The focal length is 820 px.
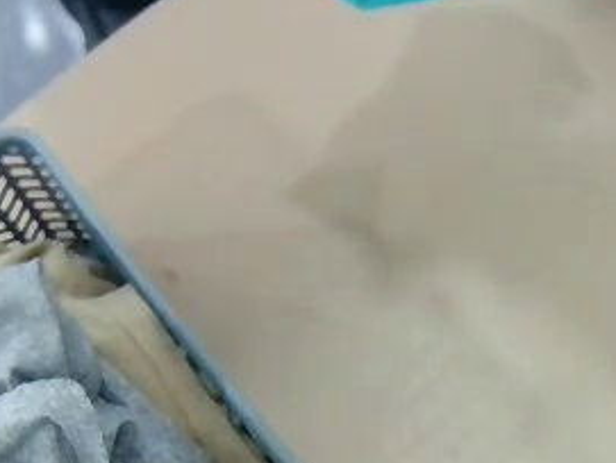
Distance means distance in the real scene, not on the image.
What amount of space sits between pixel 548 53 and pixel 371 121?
13.8cm

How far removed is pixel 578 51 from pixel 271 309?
285 millimetres

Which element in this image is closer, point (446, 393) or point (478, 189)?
point (446, 393)

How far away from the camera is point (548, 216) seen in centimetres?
51.4

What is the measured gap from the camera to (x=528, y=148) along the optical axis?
0.535 metres

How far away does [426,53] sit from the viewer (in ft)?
1.874

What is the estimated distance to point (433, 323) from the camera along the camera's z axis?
49.4 cm

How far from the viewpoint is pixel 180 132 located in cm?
56.5

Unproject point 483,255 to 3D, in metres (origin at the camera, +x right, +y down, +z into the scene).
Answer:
(0.109, 0.014, 0.507)

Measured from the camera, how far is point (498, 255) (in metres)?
0.507

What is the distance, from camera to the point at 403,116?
55.2 centimetres

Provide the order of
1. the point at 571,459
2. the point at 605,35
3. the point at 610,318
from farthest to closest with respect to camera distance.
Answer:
the point at 605,35
the point at 610,318
the point at 571,459

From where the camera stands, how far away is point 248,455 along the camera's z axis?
1.268ft

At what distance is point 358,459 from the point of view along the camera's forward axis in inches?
18.31

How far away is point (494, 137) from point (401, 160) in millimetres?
65

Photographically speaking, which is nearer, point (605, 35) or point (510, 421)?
point (510, 421)

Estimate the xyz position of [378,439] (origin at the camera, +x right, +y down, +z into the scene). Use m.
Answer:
(0.040, 0.120, 0.469)

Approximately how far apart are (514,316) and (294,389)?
0.463ft

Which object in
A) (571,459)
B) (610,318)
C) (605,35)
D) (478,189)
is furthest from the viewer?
(605,35)

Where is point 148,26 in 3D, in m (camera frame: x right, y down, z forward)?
(-0.120, -0.156, 0.606)

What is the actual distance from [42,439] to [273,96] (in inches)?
13.00

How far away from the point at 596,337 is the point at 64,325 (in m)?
0.314

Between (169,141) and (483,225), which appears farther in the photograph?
(169,141)
